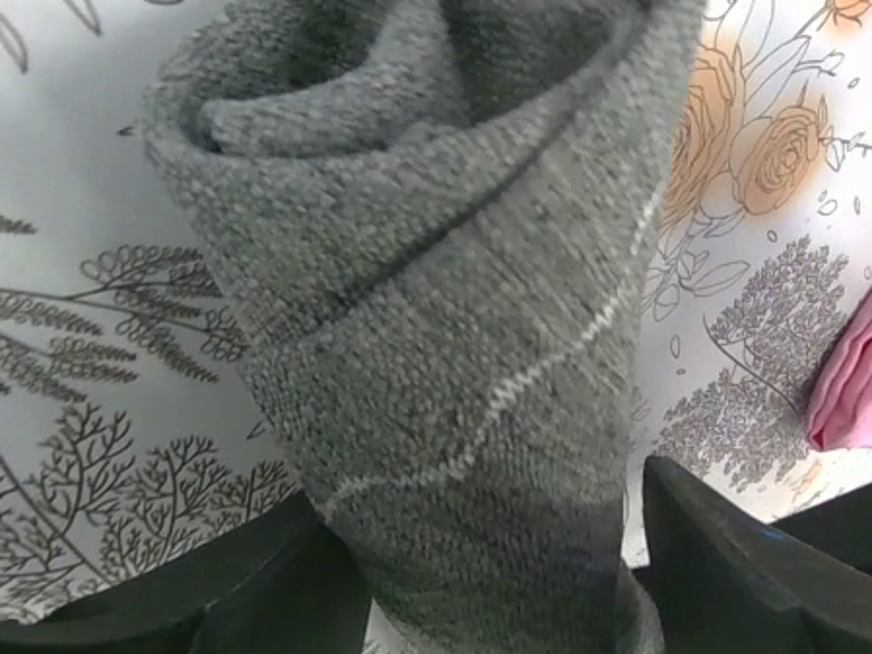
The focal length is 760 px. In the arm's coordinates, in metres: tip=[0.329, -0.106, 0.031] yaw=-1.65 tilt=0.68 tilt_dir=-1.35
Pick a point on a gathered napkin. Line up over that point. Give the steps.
Gathered napkin: at (408, 146)
Spot straight below the gripper: (460, 422)
Gap right in the picture ~ -0.024 m
Gap up in the picture ~ 0.076 m
Picture right, in the arm's axes = (cos(yaw), sin(yaw)) = (cos(-1.65), sin(-1.65)) = (-0.079, -0.997)
Picture up, in the arm's axes = (-sin(yaw), cos(yaw)) = (0.997, -0.079)
Move = gap right * picture right + gap up * picture up = -0.024 * (-0.079, -0.997) + 0.076 * (0.997, -0.079) = (0.078, 0.018) m
New position = tip + move = (0.329, -0.106) + (0.078, 0.018) = (0.407, -0.088) m
Distance to move = sqrt(0.078**2 + 0.018**2) = 0.080 m
Lined up already (within 0.02 m)? 0.080 >= 0.02, so no
